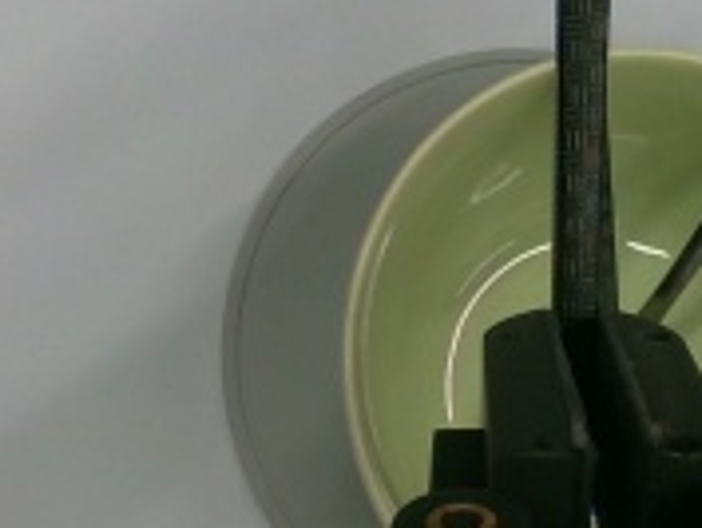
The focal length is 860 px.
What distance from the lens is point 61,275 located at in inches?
8.79

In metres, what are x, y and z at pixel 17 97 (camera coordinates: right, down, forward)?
(-0.080, -0.040, 0.232)

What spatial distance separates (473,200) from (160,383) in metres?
0.090

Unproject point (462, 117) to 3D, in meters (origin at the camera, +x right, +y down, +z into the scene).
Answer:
(0.021, -0.027, 0.160)

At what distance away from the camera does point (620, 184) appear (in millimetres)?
197

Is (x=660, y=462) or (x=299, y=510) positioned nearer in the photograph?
(x=660, y=462)

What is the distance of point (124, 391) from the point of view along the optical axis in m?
0.218

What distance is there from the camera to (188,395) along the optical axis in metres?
0.218

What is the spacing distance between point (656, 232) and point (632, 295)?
17mm

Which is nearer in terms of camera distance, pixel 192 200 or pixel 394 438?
pixel 394 438

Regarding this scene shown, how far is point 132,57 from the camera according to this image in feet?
0.768

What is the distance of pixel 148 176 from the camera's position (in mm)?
228

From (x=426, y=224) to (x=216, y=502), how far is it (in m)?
0.090

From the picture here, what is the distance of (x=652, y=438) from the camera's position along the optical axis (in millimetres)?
73

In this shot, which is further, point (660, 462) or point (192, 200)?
point (192, 200)

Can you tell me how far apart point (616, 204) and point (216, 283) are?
0.101m

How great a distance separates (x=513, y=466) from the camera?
7.4 centimetres

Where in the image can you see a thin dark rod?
(581, 89)
